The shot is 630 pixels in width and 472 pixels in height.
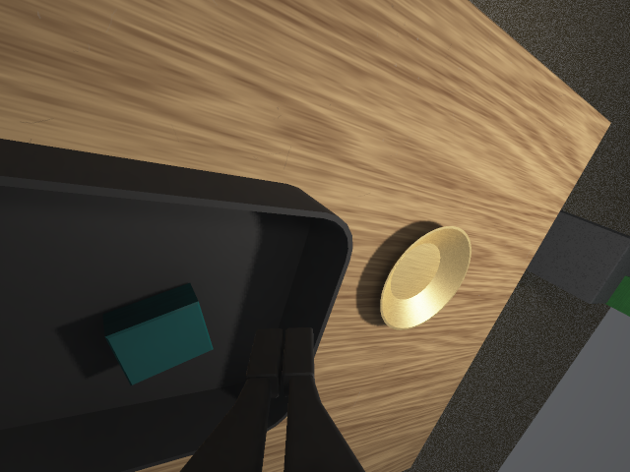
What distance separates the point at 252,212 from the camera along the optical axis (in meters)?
0.30

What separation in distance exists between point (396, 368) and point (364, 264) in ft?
0.76

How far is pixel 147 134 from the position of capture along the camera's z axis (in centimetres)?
24.0

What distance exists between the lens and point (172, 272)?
290 millimetres

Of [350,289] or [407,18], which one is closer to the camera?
[407,18]

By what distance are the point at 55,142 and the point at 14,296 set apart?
0.11 meters

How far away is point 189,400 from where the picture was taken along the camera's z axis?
0.35m

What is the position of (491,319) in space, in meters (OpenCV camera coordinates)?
(0.314, 0.148, 0.646)

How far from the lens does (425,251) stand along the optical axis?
44.8 cm

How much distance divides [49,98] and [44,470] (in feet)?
0.84

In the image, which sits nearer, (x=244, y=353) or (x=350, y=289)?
(x=244, y=353)

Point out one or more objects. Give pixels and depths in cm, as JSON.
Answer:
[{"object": "plate", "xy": [425, 277], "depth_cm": 47.4}, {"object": "block", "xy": [157, 332], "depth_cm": 27.3}, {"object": "bin", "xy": [132, 263], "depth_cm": 27.0}]

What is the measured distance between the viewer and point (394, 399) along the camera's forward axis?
1.947ft

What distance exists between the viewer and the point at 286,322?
36.5 centimetres

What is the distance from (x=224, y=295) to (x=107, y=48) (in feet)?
0.67

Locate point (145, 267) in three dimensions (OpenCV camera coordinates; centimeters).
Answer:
(-12.9, 2.4, 27.7)

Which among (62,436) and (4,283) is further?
(62,436)

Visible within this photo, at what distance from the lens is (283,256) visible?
1.114ft
